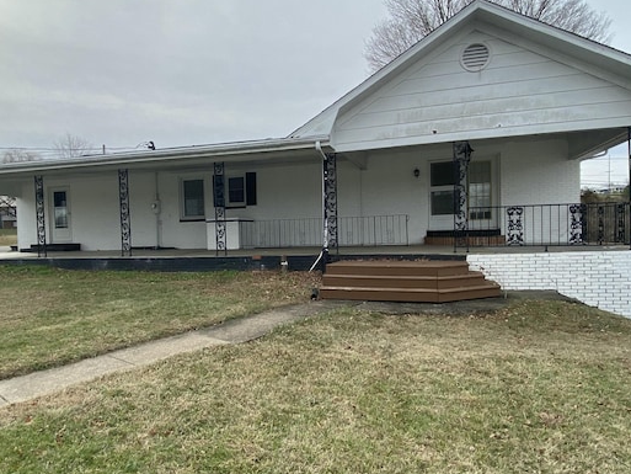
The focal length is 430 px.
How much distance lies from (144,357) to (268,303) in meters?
2.91

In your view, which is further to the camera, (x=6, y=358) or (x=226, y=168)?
(x=226, y=168)

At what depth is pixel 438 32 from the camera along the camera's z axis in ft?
28.8

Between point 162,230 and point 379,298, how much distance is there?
28.4 feet

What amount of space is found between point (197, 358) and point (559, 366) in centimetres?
349

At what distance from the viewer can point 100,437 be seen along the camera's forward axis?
2685 millimetres

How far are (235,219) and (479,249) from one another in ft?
20.4

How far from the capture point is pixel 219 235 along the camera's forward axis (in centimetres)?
1156

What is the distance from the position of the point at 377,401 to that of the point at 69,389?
255 centimetres

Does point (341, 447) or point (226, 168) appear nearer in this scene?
point (341, 447)

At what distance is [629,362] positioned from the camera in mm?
4290

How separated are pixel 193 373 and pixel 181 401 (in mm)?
608

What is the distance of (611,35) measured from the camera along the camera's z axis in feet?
65.6

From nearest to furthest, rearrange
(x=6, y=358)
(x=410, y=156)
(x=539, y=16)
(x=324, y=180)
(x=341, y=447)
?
(x=341, y=447) → (x=6, y=358) → (x=324, y=180) → (x=410, y=156) → (x=539, y=16)

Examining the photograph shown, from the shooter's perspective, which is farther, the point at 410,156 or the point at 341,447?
the point at 410,156

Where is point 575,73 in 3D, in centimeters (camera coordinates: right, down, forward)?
(490, -310, 840)

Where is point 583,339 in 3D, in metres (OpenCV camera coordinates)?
(3.29, 1.26, 5.43)

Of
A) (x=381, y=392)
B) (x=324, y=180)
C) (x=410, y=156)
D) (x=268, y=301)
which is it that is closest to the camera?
(x=381, y=392)

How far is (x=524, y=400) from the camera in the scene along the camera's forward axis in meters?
3.32

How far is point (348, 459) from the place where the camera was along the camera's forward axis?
247cm

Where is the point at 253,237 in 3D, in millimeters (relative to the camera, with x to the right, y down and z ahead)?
(-1890, 3, 12869)

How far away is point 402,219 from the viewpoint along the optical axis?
11.6 metres

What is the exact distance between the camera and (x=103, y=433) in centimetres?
273
